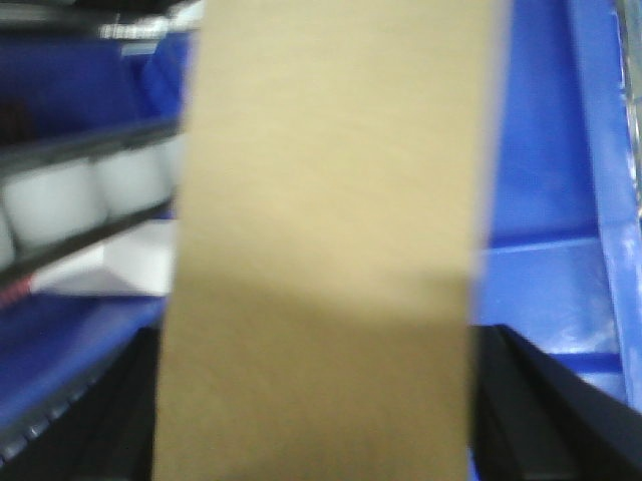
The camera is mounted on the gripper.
Q: Let me know the depth of the cardboard box located at (331, 231).
A: 84 millimeters
Q: Can you tell how far the point at (290, 93) is from the camera?
A: 85 millimeters
Q: How far off is the point at (434, 168) from whoever took this picture?
A: 82 millimeters
Q: The point at (504, 131) and the point at (279, 439): which of them is farther from the lens?
A: the point at (504, 131)
Q: Find the distance between the point at (220, 103) and the camera.
A: 87 millimeters
Q: Guess how far the point at (447, 271) is from the lens.
A: 81 millimeters
Q: Tell me the distance from the viewpoint to the point at (463, 329).
A: 81 millimeters
Q: Tell me the distance between the point at (463, 329) and the point at (504, 131).
A: 142 millimeters
